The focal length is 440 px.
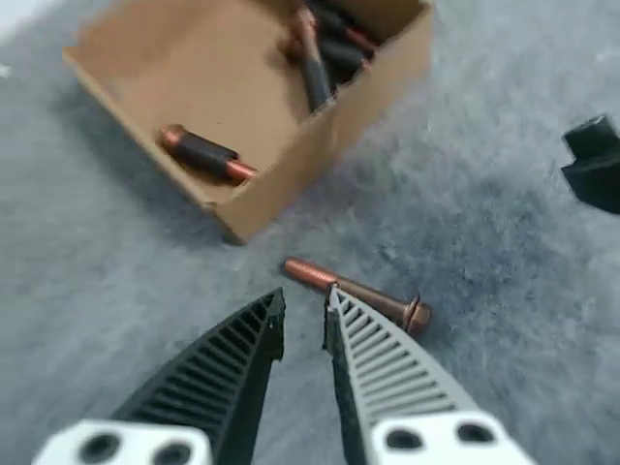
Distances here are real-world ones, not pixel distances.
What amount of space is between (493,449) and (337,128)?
17.8 centimetres

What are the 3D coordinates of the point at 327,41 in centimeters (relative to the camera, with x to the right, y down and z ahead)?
(1.0, -11.4, 26.2)

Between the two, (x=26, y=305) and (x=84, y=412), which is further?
(x=26, y=305)

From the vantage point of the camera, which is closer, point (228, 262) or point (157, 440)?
point (157, 440)

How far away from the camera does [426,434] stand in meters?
0.074

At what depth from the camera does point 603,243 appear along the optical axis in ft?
0.679

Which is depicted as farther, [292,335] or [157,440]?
[292,335]

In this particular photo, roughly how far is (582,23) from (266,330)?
26.5cm

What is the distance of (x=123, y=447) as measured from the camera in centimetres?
7.1

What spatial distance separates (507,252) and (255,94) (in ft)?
0.579

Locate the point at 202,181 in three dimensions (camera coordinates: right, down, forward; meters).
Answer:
(-0.064, -0.030, 0.260)

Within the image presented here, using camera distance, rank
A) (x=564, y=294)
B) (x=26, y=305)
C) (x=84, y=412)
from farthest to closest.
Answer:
1. (x=26, y=305)
2. (x=84, y=412)
3. (x=564, y=294)

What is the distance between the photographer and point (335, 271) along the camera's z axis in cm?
22.8

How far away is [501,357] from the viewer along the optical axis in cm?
19.8

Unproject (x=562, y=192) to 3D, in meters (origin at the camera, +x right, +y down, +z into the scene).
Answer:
(0.126, -0.020, 0.220)

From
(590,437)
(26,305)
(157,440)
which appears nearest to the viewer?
(157,440)

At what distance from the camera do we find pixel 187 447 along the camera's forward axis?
0.072 metres

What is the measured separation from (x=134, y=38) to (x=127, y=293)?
0.537 ft

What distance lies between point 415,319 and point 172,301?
12.9cm

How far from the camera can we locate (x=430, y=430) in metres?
0.075

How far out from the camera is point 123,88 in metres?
0.298

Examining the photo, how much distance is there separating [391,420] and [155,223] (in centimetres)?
21.5

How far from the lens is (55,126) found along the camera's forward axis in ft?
1.006
